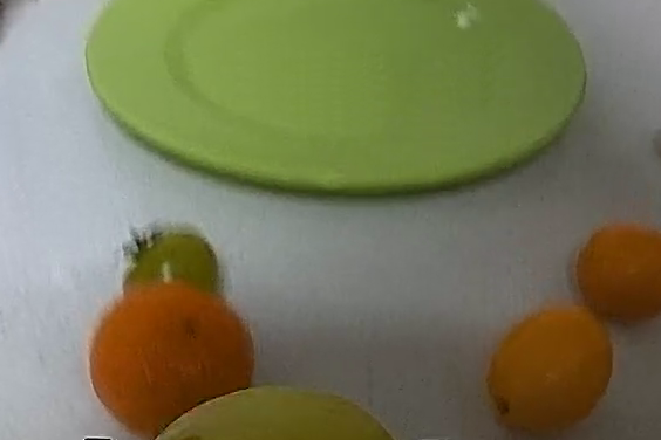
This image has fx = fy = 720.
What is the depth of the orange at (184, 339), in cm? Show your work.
Physical size ≈ 4.0 cm
Edges: (93, 388), (234, 313)
Size in pixels = sqrt((234 - 93)^2 + (388 - 313)^2) = 160 px
Distance from the camera = focal length * physical size / size in pixels = 720 * 4.0 / 160 = 18.0 cm
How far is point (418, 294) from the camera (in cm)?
22.7
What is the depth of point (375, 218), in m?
0.250
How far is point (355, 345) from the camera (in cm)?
21.4
